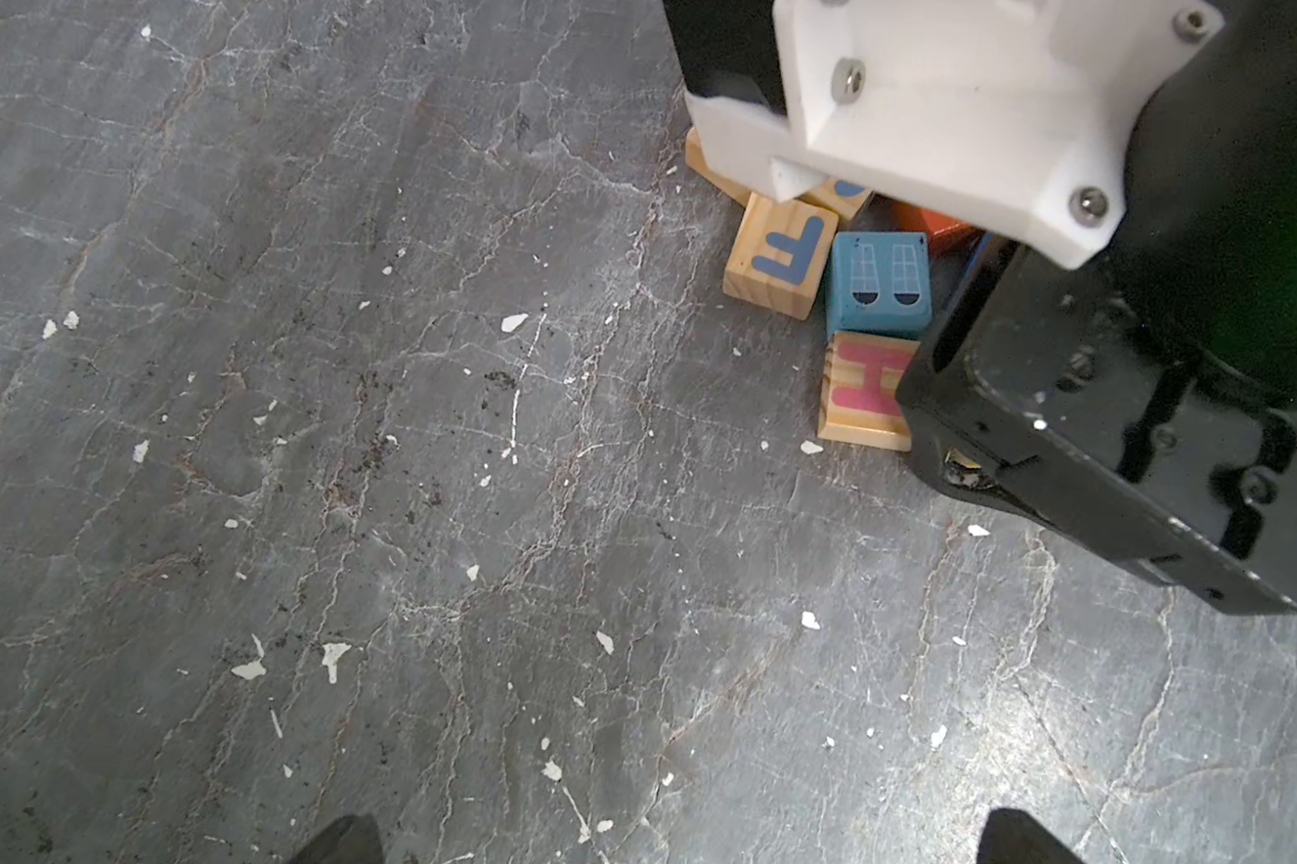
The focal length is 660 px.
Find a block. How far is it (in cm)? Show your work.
Position in the image: (867, 362)
Edge pixels: (863, 443), (876, 336)
Size in the image = sqrt((876 - 863)**2 + (443 - 336)**2) = 108 px
Real size ~ 3.2 cm
Depth = focal length * real size / size in the image = 660 * 3.2 / 108 = 19.6 cm
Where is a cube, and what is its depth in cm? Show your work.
Position in the image: (880, 301)
Edge pixels: (828, 284), (929, 284)
Size in the image = 929 - 828 = 101 px
Real size ~ 3.1 cm
Depth = focal length * real size / size in the image = 660 * 3.1 / 101 = 20.3 cm
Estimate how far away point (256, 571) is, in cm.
20.0
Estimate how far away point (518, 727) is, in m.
0.191
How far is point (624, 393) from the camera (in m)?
0.213
